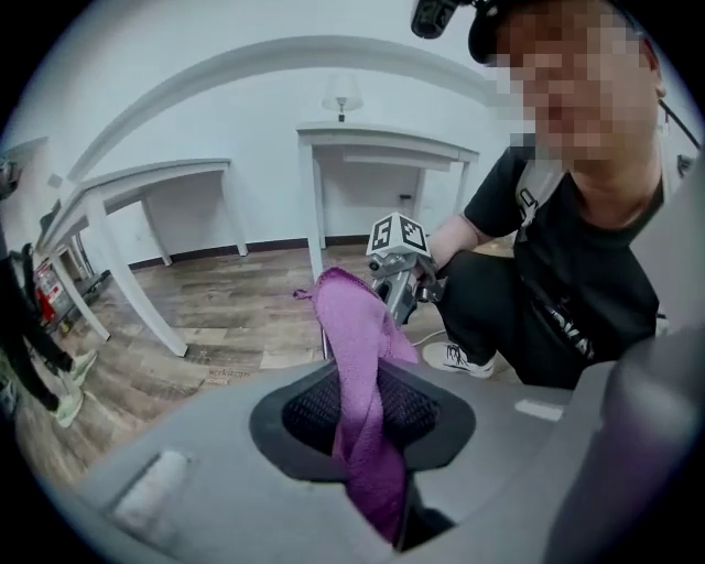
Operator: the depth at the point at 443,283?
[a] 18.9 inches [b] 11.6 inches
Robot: b
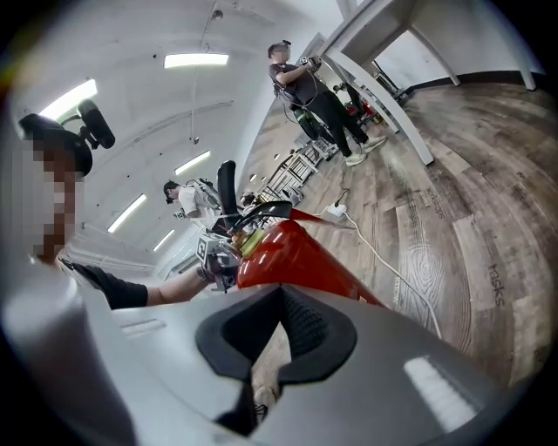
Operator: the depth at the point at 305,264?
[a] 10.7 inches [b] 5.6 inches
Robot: b
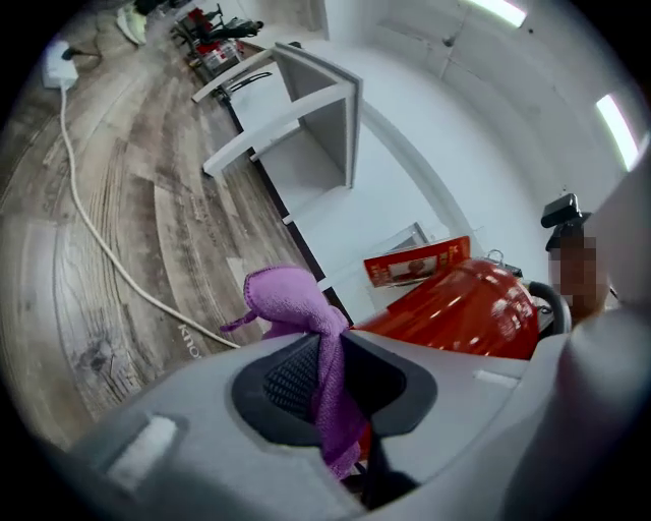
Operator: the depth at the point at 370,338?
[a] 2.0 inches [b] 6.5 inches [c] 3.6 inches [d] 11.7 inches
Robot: c
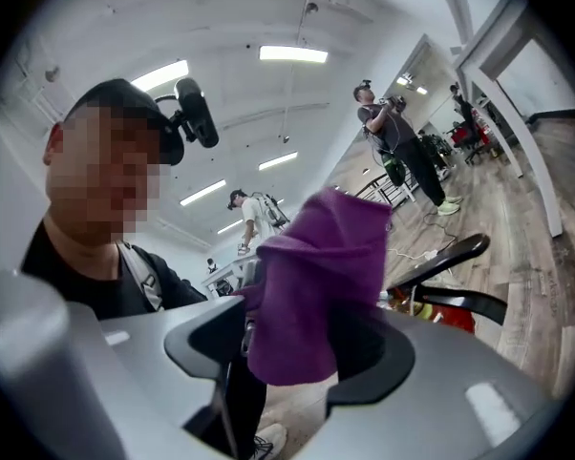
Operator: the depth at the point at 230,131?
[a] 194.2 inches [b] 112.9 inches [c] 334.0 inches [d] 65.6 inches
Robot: b
